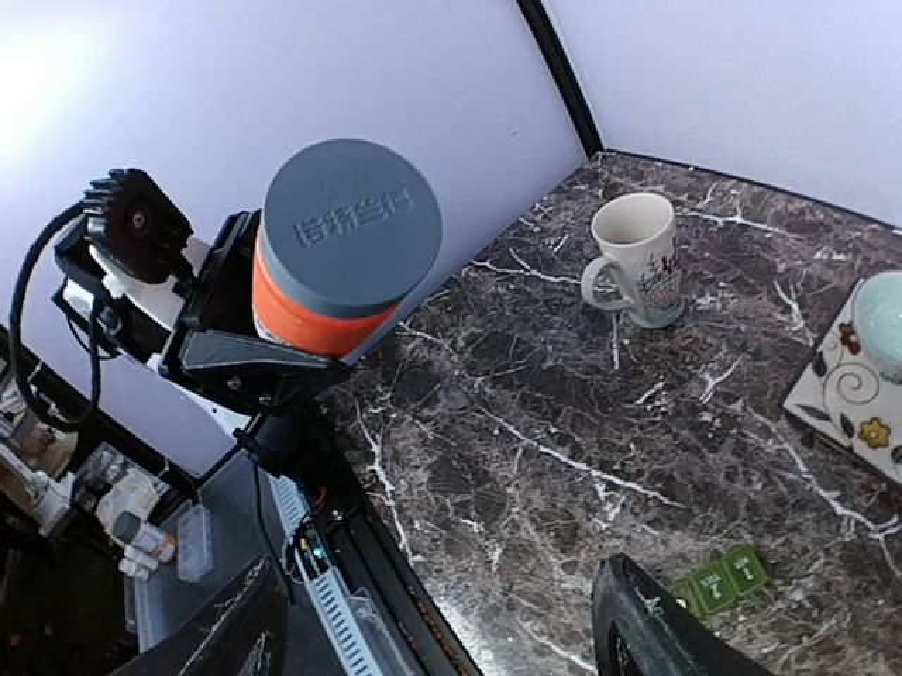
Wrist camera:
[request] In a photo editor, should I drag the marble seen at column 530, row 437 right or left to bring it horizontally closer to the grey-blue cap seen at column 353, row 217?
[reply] Left
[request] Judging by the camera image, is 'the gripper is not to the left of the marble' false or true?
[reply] False
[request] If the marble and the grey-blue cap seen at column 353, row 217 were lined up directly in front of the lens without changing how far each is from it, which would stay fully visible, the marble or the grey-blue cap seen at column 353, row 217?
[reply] The grey-blue cap
